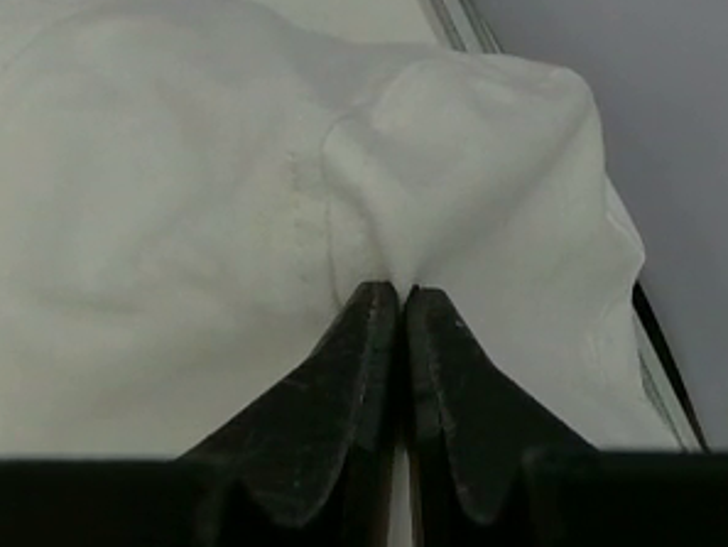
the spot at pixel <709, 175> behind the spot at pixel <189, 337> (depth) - 0.338 m
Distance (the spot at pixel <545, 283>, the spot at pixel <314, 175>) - 0.042 m
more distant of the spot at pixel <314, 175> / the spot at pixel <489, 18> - The spot at pixel <489, 18>
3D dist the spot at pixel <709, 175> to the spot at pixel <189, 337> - 0.407 m
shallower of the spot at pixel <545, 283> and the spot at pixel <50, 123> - The spot at pixel <545, 283>
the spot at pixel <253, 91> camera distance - 0.181 m
